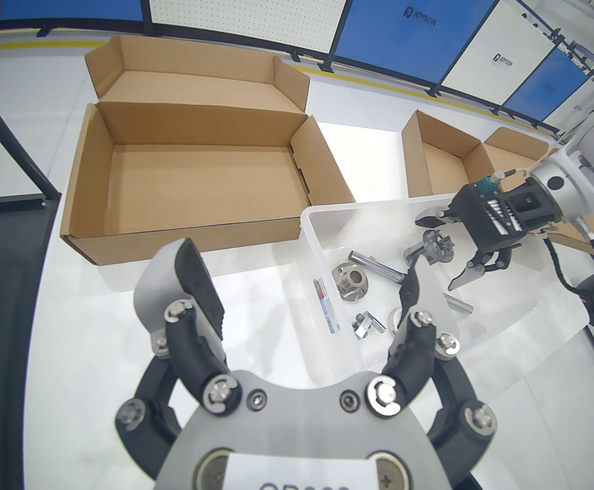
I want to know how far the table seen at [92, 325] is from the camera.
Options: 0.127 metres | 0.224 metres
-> 0.224 metres
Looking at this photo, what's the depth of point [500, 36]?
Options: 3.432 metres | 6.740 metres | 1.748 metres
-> 1.748 metres
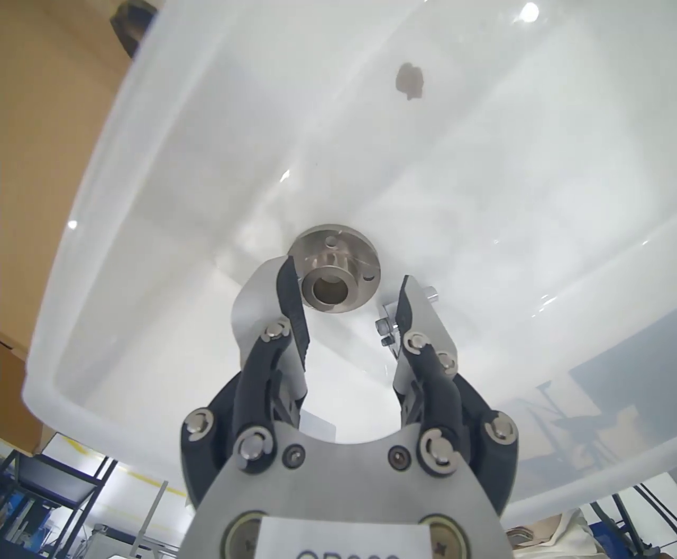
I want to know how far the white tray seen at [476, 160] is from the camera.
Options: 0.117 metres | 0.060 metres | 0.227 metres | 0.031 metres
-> 0.117 metres
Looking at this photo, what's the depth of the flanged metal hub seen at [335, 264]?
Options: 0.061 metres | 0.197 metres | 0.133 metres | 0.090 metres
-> 0.133 metres
